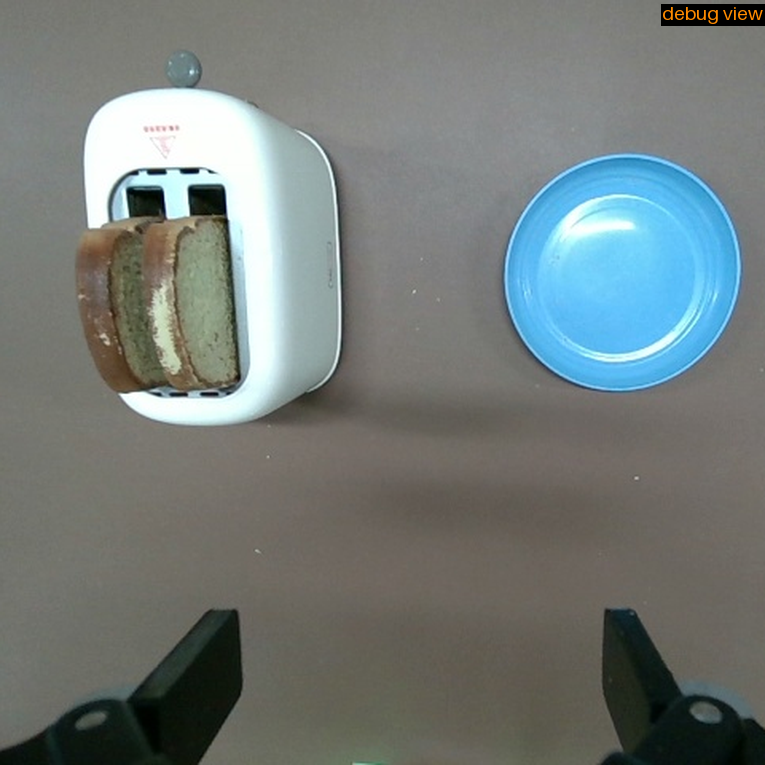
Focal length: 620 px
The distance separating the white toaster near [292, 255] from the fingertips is 326 mm.
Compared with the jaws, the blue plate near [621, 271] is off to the right.
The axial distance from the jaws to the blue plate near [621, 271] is 388 mm.
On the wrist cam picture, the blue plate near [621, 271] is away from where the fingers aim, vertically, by 132 mm up.
